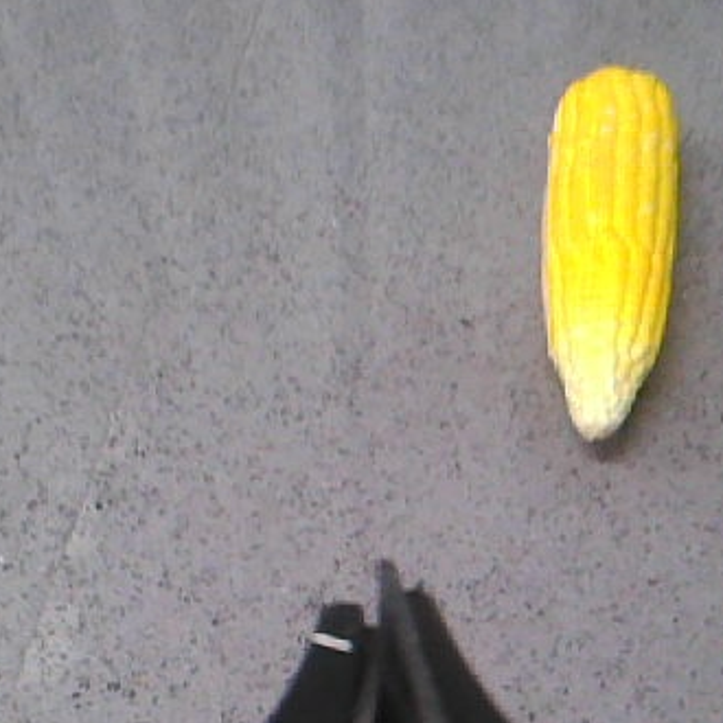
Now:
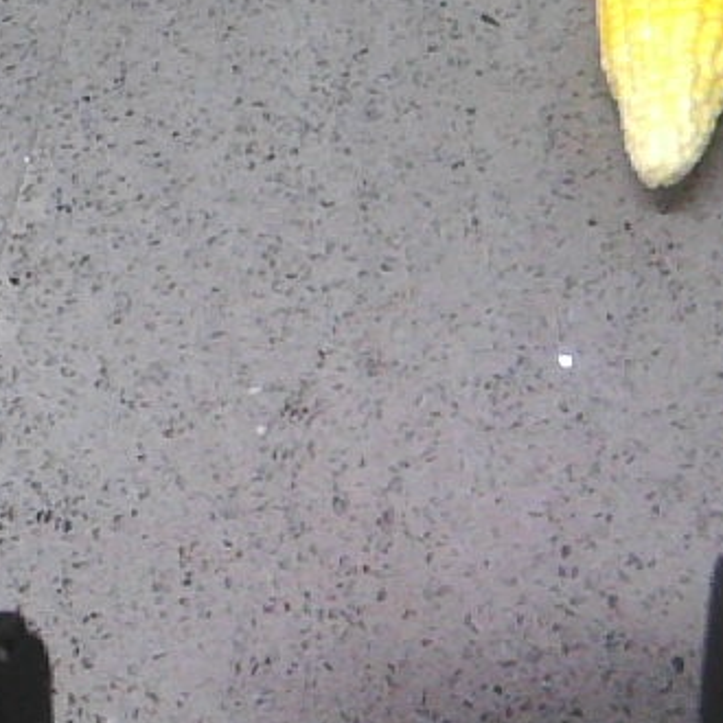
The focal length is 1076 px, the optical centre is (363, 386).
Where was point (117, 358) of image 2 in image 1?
[176, 564]
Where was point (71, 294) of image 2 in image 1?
[142, 516]
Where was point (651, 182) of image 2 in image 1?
[589, 436]
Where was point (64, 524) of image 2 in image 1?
[129, 693]
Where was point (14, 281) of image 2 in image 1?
[98, 506]
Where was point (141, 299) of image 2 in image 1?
[196, 520]
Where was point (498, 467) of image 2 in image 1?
[477, 651]
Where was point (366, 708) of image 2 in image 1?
out of view
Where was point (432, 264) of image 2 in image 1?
[424, 496]
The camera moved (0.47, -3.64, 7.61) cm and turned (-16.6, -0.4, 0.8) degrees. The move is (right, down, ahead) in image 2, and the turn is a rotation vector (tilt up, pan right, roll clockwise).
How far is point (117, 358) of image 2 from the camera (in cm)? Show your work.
Match in image 1: (176, 564)
Lens distortion: small
Corrected for the turn = (176, 564) rotated by (16.6, 0.4, -0.8) degrees = (185, 252)
Parallax in y = 252 - 358 = -106 px
Pixels from centre = 252 - 386 = -134 px
Depth = (focal length · move down - pixels from centre · move ahead) / parallax = (1076 · (-3.64) - (-134) · 7.61) / (-106) = (-3916.64 - (-1019.74)) / (-106) = -2896.9 / (-106) = 27.3 cm
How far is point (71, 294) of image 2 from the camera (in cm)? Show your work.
Match in image 1: (142, 516)
Lens distortion: small
Corrected for the turn = (142, 516) rotated by (16.6, 0.4, -0.8) degrees = (148, 205)
Parallax in y = 205 - 294 = -89 px
Pixels from centre = 205 - 386 = -181 px
Depth = (focal length · move down - pixels from centre · move ahead) / parallax = (1076 · (-3.64) - (-181) · 7.61) / (-89) = (-3916.64 - (-1377.41)) / (-89) = -2539.23 / (-89) = 28.5 cm
